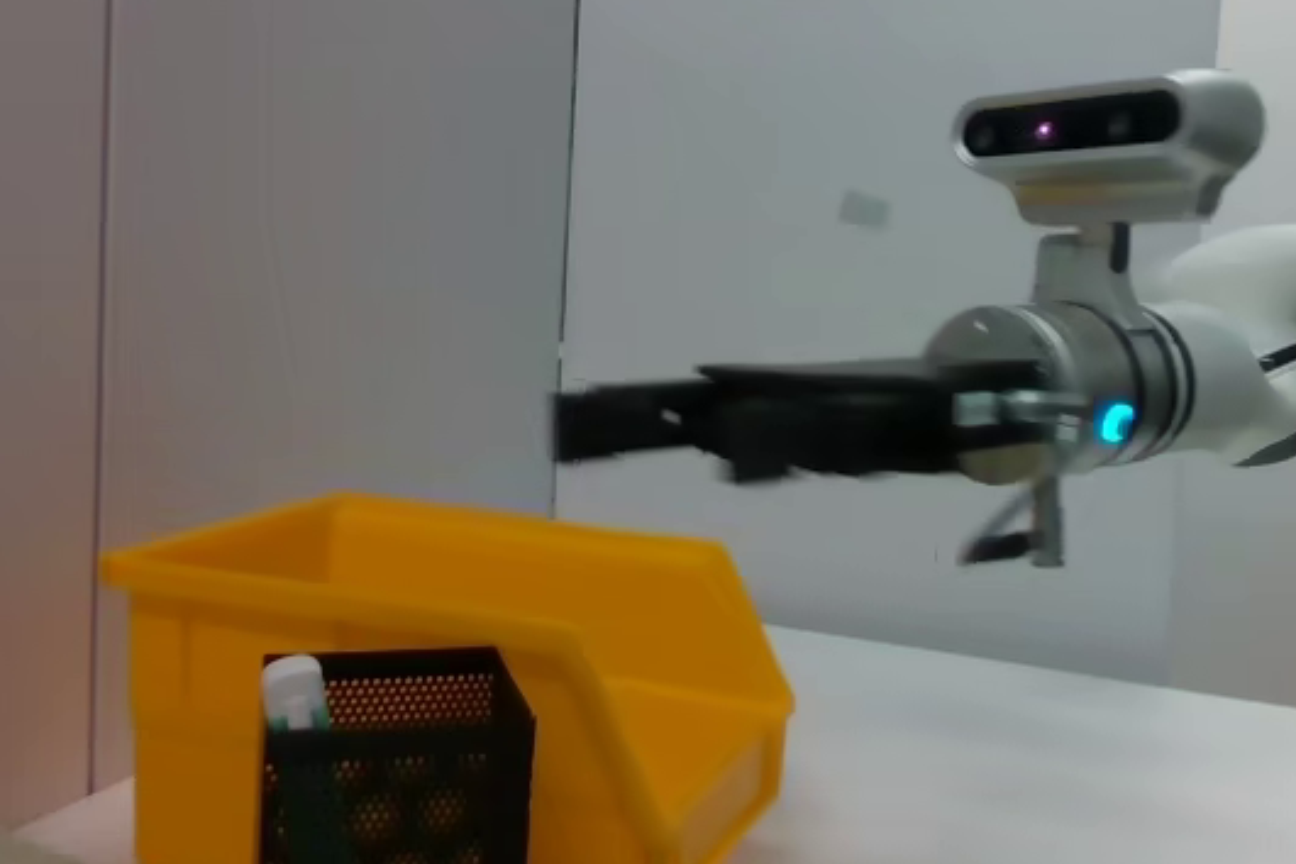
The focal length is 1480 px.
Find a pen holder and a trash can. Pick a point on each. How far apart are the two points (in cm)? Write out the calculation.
Pen holder: pixel (394, 796), depth ≈ 40.4 cm
Trash can: pixel (608, 611), depth ≈ 60.8 cm
Gap in the image plane ≈ 3.9 cm
Depth gap = 60.8 − 40.4 = 20.4 cm
Distance = √(gap in the image plane² + depth gap²) = √(3.9² + 20.4²) = 20.8 cm
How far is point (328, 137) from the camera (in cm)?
73.6
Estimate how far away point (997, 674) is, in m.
0.856
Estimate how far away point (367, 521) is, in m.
0.641
